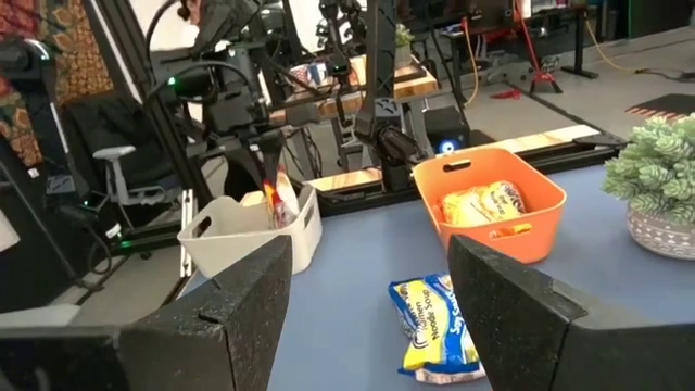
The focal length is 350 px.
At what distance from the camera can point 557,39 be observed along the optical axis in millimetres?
3928

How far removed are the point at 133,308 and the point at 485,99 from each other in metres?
3.838

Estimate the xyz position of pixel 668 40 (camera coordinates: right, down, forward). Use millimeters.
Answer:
(3906, -1835, 4245)

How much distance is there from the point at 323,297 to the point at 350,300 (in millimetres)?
39

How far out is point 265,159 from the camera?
47.7 centimetres

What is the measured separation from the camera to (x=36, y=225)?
2156 mm

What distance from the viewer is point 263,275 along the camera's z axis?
79 millimetres

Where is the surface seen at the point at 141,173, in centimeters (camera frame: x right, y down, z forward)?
(-125.8, -12.2, 218.1)

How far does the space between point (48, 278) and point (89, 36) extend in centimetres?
170.2

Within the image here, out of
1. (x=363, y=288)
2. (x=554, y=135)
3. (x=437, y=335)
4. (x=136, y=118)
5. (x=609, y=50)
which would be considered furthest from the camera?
(x=609, y=50)

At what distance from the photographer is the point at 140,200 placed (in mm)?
2206

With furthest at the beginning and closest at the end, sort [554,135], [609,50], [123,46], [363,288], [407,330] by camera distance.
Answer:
[609,50], [554,135], [123,46], [363,288], [407,330]

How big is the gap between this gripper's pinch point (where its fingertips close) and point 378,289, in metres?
0.344

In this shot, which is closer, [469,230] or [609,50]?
[469,230]

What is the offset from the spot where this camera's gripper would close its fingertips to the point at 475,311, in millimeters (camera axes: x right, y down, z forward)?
(23, 12, -19)

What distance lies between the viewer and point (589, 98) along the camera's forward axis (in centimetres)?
328.5

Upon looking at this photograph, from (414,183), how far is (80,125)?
7.543ft

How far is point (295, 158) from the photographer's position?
5.993 feet

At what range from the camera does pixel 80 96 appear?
2375mm

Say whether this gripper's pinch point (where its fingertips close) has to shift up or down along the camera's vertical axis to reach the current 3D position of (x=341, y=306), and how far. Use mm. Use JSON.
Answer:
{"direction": "down", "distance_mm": 118}

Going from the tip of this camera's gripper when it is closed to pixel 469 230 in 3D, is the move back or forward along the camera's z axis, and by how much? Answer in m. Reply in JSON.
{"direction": "forward", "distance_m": 0.267}

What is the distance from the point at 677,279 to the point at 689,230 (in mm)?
50

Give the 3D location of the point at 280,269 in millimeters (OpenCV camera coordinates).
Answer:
(-17, 20, 92)

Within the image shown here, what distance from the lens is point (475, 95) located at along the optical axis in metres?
4.118

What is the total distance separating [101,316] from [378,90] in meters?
2.135

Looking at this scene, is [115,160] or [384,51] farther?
[115,160]

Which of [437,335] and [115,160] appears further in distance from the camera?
[115,160]
